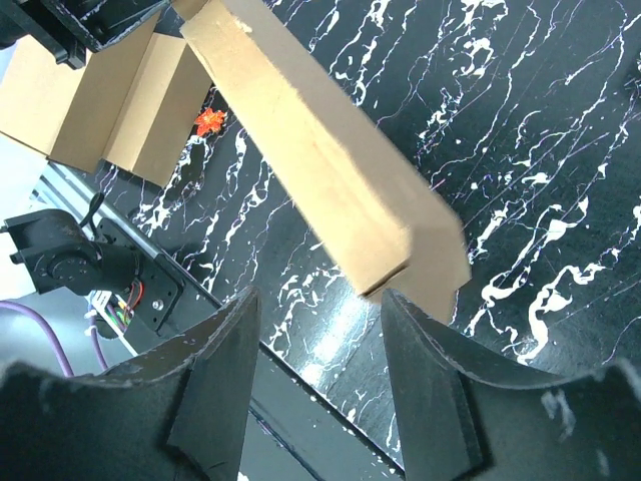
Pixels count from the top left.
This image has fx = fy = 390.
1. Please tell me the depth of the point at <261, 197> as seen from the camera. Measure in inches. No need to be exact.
19
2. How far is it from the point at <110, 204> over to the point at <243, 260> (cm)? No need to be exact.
27
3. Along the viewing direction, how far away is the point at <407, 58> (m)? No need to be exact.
0.42
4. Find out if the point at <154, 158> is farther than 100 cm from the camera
no
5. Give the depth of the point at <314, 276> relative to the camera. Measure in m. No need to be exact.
0.43
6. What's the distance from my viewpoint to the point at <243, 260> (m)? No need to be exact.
0.47
